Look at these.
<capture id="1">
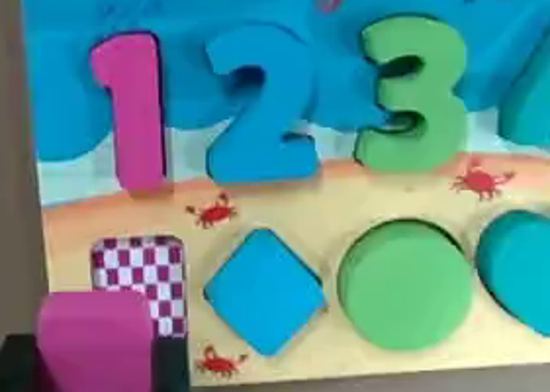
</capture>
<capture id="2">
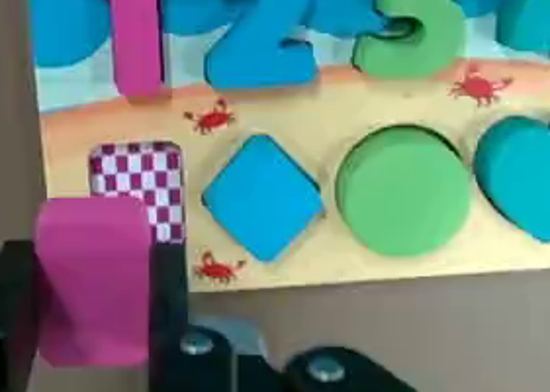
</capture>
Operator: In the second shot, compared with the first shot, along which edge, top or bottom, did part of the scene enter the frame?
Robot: Bottom.
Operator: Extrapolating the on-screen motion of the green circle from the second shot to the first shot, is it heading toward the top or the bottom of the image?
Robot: The bottom.
